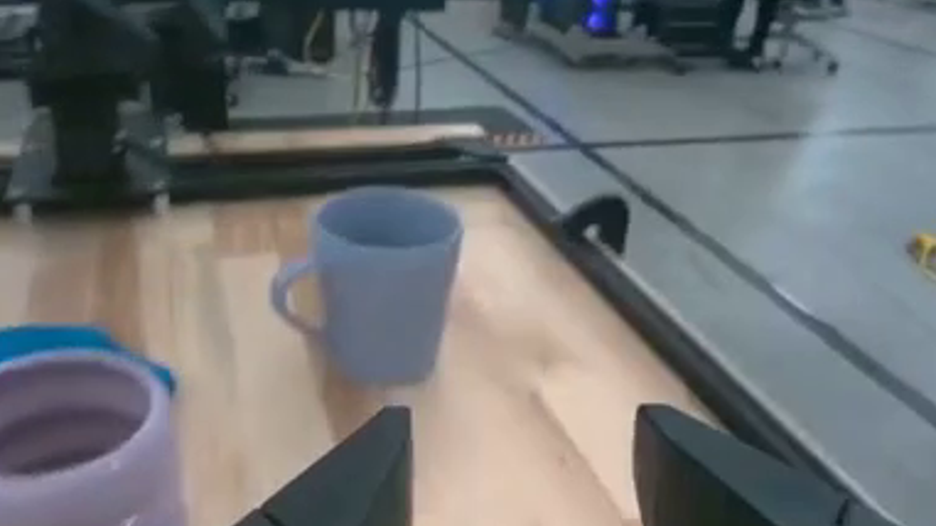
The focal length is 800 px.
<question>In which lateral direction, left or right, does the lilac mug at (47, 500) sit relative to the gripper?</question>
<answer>Left, as far as I can tell.</answer>
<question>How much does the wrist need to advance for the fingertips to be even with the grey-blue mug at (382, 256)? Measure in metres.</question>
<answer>Looks like 0.316 metres.</answer>
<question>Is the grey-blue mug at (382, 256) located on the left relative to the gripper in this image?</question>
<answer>Yes</answer>
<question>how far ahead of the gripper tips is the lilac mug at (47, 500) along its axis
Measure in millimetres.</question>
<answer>124 millimetres more.</answer>
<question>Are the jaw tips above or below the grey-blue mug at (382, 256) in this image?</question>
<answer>The jaw tips appear below the grey-blue mug at (382, 256) in the image.</answer>
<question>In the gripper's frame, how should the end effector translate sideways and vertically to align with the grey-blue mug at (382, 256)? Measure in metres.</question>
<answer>You'd move 0.047 metres left and 0.076 metres down.</answer>
